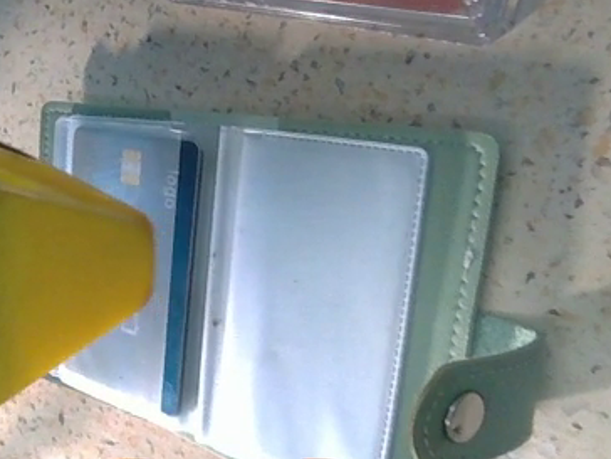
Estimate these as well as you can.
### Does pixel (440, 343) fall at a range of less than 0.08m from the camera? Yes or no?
no

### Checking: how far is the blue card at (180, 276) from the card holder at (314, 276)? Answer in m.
0.045

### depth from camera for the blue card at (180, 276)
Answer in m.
0.194

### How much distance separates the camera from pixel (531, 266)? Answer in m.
0.153

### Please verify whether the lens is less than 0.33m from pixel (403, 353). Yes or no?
yes

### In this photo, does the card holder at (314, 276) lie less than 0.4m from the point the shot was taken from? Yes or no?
yes

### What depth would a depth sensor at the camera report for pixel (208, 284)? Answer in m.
0.191

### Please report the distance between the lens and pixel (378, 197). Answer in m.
0.162

